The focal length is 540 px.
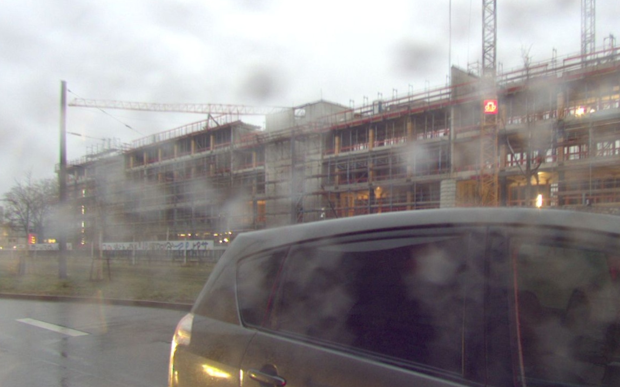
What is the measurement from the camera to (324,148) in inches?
2638

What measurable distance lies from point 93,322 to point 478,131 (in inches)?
1784

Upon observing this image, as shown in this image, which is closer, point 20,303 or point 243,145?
point 20,303

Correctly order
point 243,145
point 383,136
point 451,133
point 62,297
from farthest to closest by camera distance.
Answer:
point 243,145
point 383,136
point 451,133
point 62,297

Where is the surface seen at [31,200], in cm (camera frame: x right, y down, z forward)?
(-1538, 47, 3180)

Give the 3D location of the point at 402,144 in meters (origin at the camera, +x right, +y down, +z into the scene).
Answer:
(11.07, -5.57, 63.44)

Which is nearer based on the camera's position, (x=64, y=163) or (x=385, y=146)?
(x=64, y=163)

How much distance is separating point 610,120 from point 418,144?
18945 mm

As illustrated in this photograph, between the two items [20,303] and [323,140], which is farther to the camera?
[323,140]

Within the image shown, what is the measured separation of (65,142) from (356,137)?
42070 mm

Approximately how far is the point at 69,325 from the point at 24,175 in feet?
82.2

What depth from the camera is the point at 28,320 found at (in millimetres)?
11083

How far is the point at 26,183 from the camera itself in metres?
31.9

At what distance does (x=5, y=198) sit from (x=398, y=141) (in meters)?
37.8

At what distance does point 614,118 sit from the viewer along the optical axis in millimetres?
41427

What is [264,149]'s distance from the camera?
75220 mm

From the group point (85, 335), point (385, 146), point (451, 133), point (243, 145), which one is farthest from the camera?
point (243, 145)

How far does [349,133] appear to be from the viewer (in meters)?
65.3

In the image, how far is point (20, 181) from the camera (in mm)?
31962

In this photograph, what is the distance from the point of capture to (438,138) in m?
53.8

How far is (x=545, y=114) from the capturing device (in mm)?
9763

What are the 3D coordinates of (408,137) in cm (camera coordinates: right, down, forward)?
(1053, -571, 5678)

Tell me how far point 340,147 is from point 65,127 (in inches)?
1710
